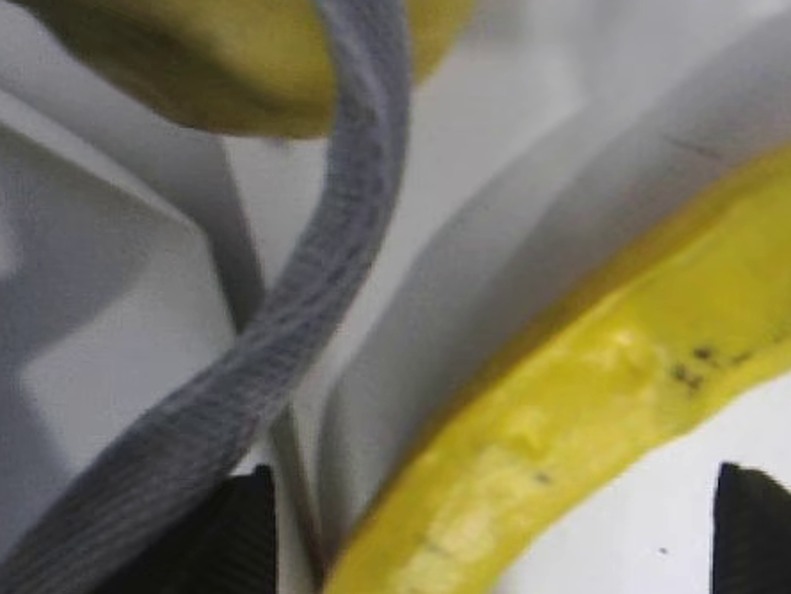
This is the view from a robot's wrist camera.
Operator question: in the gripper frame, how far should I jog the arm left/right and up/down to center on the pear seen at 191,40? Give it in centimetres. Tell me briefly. Move 3.9 cm to the left and 6.2 cm up.
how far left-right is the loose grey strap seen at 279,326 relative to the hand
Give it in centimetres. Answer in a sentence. The arm's lateral step to align the jaws with the loose grey strap seen at 279,326 is 2.5 cm to the left.
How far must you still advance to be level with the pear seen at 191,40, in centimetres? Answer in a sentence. For the fingertips to be even with the pear seen at 191,40, the arm must advance 2.7 cm.
